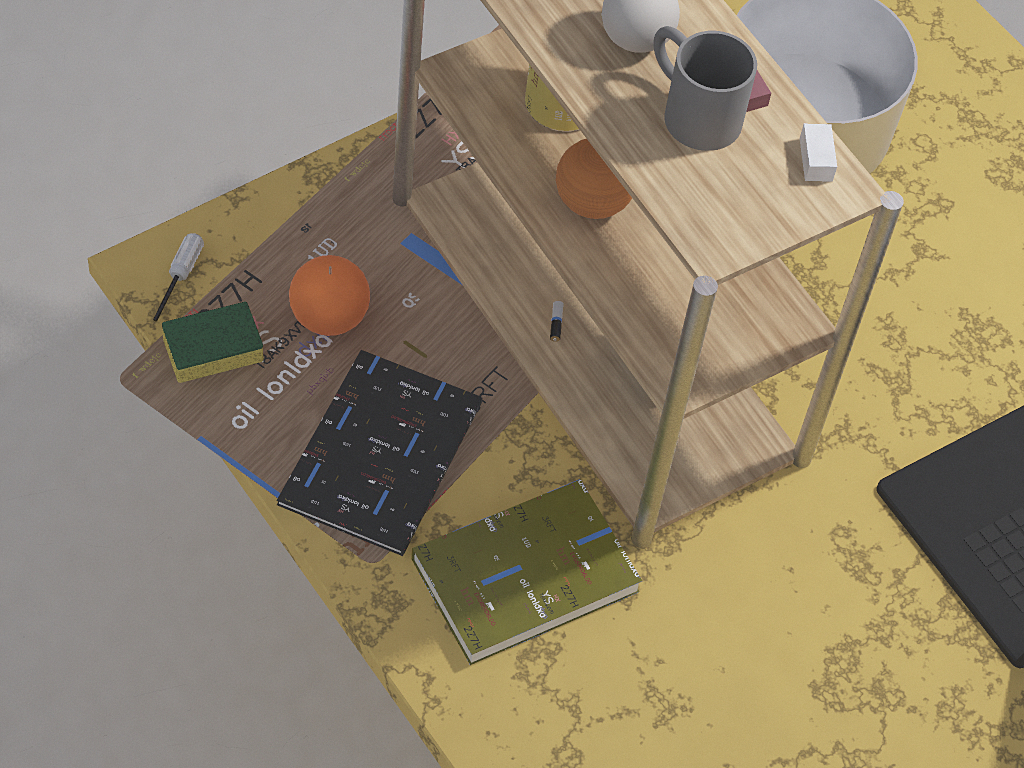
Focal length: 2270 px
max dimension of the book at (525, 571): 0.18 meters
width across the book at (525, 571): 0.13 meters
